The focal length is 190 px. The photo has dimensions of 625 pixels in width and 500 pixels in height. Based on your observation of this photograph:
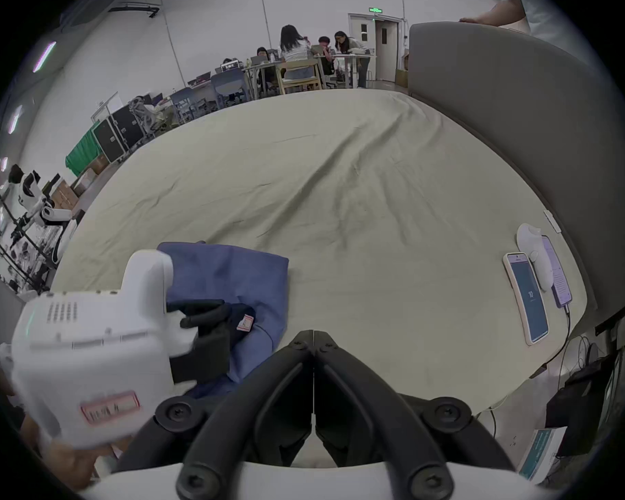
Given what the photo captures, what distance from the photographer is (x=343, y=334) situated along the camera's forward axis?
202 millimetres

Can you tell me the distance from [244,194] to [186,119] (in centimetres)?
421.8

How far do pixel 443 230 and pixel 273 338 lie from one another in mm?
293

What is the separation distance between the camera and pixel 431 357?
17.1cm

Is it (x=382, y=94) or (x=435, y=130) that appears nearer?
(x=435, y=130)

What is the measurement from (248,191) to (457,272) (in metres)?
0.388

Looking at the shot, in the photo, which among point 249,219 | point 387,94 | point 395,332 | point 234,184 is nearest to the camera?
point 395,332

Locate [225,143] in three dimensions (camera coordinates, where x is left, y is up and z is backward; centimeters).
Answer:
(28.7, 35.2, -54.3)

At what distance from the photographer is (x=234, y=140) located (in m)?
0.545

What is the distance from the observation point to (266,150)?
460 mm

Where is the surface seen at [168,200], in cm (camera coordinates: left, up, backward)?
(36.5, 12.7, -39.7)

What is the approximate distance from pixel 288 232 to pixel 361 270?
0.122 m

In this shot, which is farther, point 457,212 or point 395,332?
point 457,212

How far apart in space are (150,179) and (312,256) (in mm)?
698

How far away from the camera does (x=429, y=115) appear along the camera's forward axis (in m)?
0.594

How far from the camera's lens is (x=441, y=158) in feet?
1.277

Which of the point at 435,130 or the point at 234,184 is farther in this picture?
the point at 435,130

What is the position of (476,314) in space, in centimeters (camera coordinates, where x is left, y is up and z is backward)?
(-21.5, -8.4, -18.7)

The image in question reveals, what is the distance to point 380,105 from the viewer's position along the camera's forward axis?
25.86 inches

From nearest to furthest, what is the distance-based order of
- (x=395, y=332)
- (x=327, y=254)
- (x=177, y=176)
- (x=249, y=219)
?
(x=395, y=332) < (x=327, y=254) < (x=249, y=219) < (x=177, y=176)

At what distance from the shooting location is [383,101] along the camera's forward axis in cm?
70.6

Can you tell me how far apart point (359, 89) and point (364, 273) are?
1.272 metres

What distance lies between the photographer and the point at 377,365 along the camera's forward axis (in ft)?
0.584
